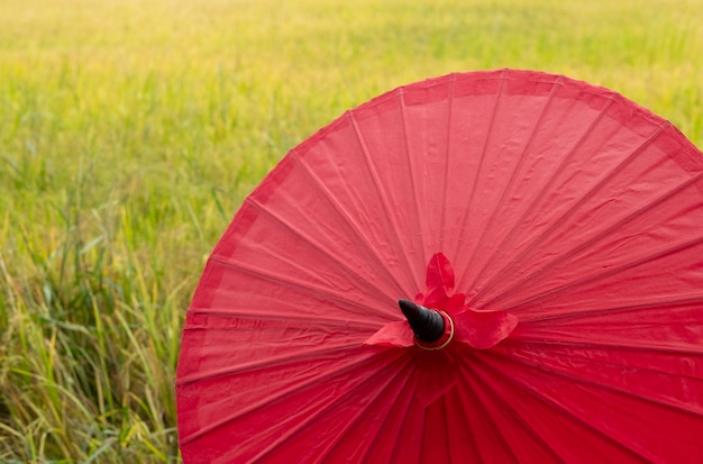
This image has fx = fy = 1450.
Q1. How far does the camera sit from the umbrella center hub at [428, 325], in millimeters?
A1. Approximately 1960 millimeters.

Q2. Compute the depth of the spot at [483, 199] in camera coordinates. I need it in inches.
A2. I'd estimate 89.6 inches.

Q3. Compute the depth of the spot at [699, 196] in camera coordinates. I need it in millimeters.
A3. 2225 millimeters, roughly.

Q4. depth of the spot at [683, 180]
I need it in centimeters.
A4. Approximately 224.4 centimeters.

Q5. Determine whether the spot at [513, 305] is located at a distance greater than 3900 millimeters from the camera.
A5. no

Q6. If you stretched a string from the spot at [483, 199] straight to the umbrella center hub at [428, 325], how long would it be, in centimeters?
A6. 37.7 centimeters or so.

